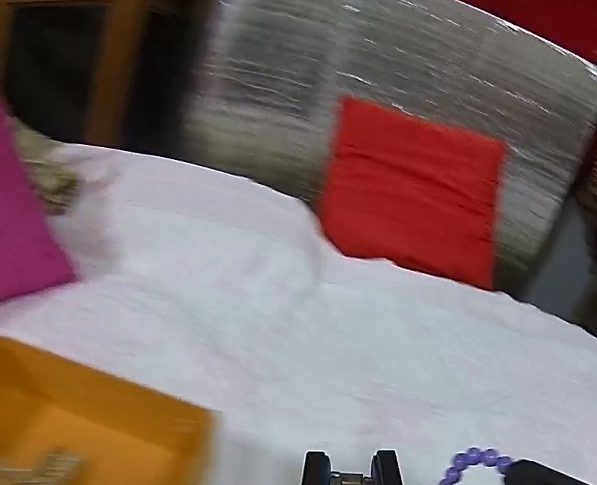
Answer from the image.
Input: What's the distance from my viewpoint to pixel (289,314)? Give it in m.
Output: 0.571
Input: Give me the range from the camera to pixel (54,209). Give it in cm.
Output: 61.5
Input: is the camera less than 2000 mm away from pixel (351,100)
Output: Yes
